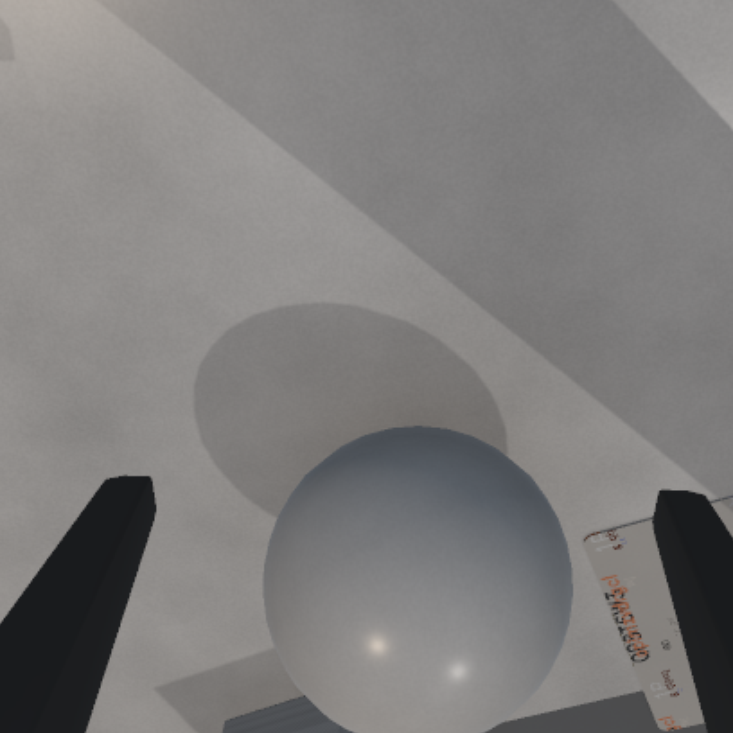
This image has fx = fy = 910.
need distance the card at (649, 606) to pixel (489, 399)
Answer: Roughly 8.2 centimeters in a straight line.
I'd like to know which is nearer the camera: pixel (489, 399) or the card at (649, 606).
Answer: Should be pixel (489, 399).
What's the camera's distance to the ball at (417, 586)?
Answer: Roughly 16.8 centimeters from the viewpoint.
